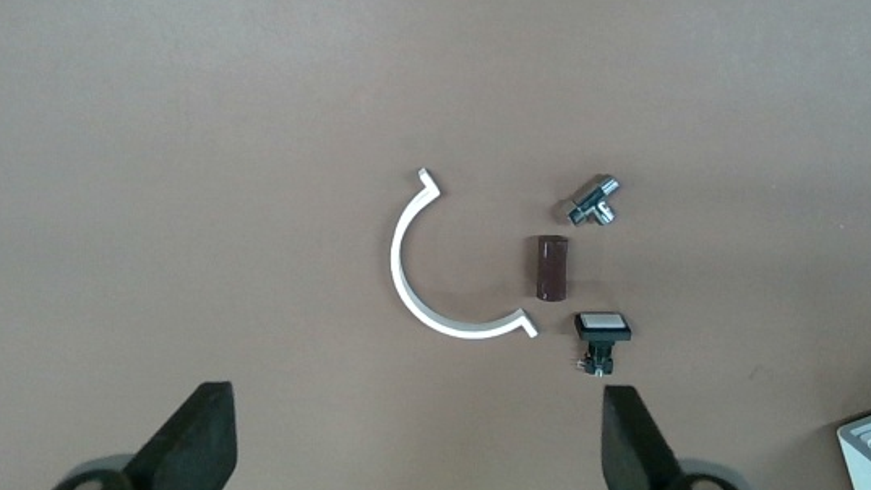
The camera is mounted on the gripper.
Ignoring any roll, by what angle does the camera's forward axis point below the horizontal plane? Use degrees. 76
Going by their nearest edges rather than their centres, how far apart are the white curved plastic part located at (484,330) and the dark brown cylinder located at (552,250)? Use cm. 1.9
